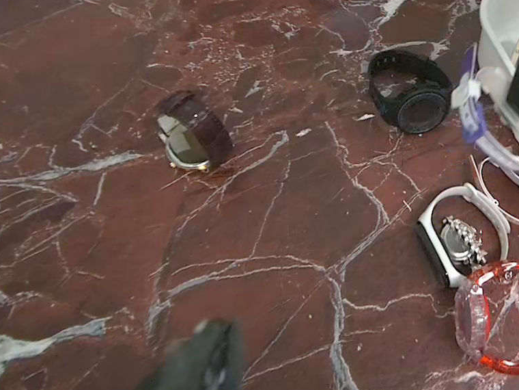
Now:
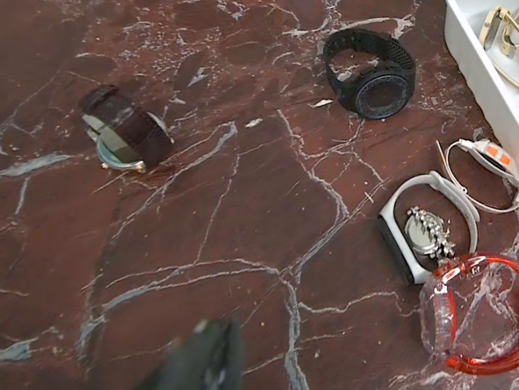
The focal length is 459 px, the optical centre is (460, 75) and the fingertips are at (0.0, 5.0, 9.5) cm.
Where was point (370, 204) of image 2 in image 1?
[408, 211]
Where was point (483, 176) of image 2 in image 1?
[512, 191]
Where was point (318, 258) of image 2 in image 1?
[361, 259]
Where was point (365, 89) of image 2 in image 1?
[406, 106]
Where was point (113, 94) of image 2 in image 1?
[190, 99]
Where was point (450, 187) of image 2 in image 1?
[483, 199]
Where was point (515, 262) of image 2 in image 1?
out of view
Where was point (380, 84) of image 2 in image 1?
[419, 101]
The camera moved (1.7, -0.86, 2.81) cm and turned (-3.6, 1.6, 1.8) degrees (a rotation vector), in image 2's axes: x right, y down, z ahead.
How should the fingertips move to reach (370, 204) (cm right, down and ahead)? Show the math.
Match in image 1: (408, 211)
Lens distortion: small
With the camera's turn undone = (408, 211) rotated by (3.6, -1.6, -1.8) degrees = (400, 182)
Shift in x = 400 - 370 = 30 px
Pixels from centre = 400 - 460 = -60 px
Depth = (focal length × move right - pixels from centre × move ahead) / shift = (459 × 1.7 - (-60) × 2.81) / 30 = (780.3 - (-168.6)) / 30 = 948.9 / 30 = 31.6 cm
Right of the camera ≈ -6.2 cm
Down from the camera ≈ 8.3 cm
From the fingertips = (right, down, depth) - fingertips = (-6.2, 8.3, 31.6) - (0.0, 5.0, 9.5) = (-6.2, 3.3, 22.1) cm
If I closed now, would that point be between the fingertips? no
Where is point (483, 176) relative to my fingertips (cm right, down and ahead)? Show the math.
Match in image 1: (512, 191)
Lens distortion: small
With the camera's turn undone = (512, 191) rotated by (3.6, -1.6, -1.8) degrees = (502, 159)
Shift in x = 502 - 483 = 19 px
Pixels from centre = 502 - 460 = 42 px
Depth = (focal length × move right - pixels from centre × move ahead) / shift = (459 × 1.7 - 42 × 2.81) / 19 = (780.3 - 118.02) / 19 = 662.28 / 19 = 34.9 cm
Right of the camera ≈ 1.7 cm
Down from the camera ≈ 7.2 cm
From the fingertips = (right, down, depth) - fingertips = (1.7, 7.2, 34.9) - (0.0, 5.0, 9.5) = (1.7, 2.2, 25.4) cm
If I closed now, would that point be between the fingertips? no
